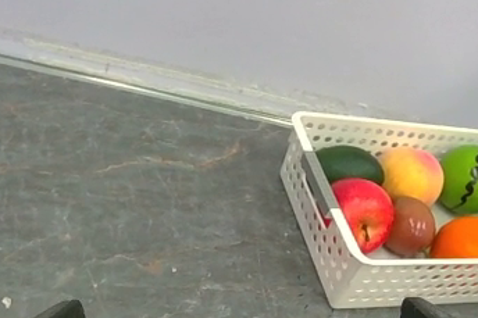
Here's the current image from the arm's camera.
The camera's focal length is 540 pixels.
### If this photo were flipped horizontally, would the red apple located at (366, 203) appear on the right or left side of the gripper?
left

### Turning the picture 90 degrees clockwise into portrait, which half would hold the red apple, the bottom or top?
bottom

